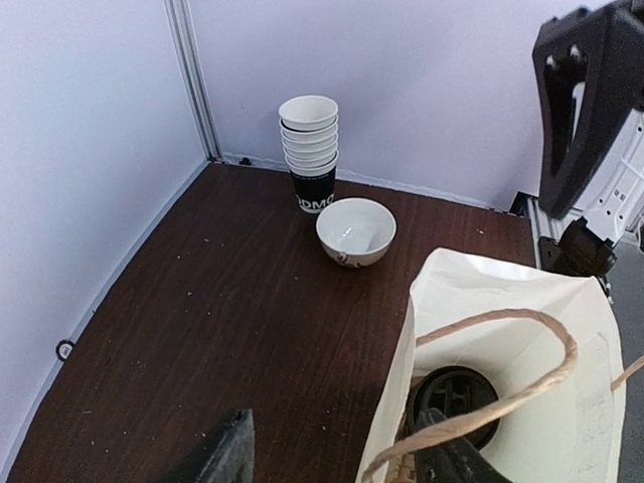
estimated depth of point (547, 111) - 113 mm
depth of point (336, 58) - 536 mm
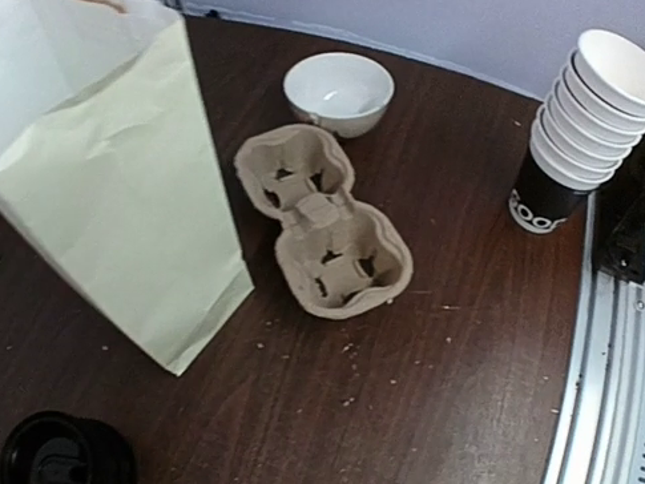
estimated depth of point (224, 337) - 387 mm
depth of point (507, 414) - 344 mm
